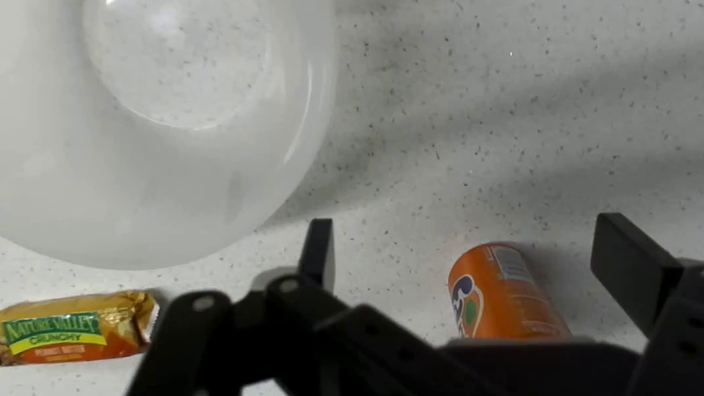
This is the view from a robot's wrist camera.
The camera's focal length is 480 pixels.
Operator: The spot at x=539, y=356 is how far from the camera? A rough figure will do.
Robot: The depth is 9 centimeters.
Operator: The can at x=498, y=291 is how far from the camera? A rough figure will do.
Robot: The depth is 27 centimeters.
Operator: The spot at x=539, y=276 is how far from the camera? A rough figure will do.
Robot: The depth is 32 centimeters.
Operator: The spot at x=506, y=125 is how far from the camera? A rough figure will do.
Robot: The depth is 29 centimeters.
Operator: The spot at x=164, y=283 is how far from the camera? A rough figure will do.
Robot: The depth is 34 centimeters.
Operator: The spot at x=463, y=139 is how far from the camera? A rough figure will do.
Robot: The depth is 29 centimeters.
